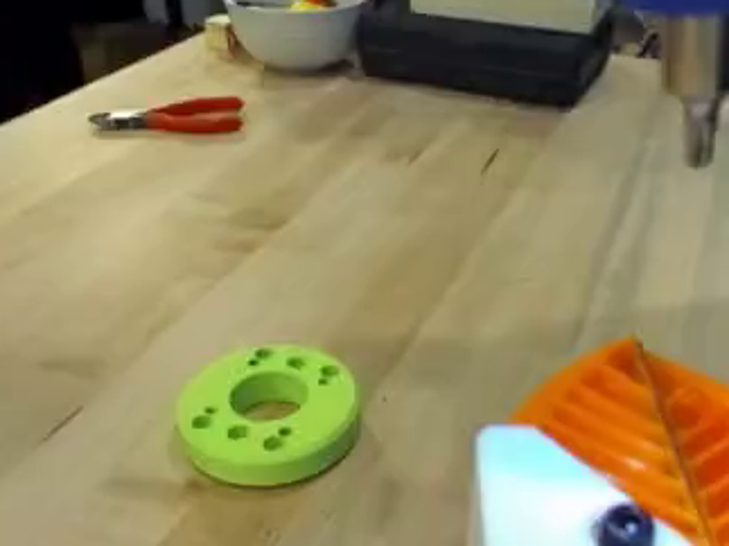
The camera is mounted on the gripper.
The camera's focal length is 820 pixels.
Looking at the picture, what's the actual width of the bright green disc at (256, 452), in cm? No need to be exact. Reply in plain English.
About 8 cm.

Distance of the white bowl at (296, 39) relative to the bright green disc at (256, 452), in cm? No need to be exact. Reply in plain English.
That's roughly 55 cm.

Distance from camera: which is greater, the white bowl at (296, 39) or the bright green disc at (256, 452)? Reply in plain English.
The white bowl, by depth.

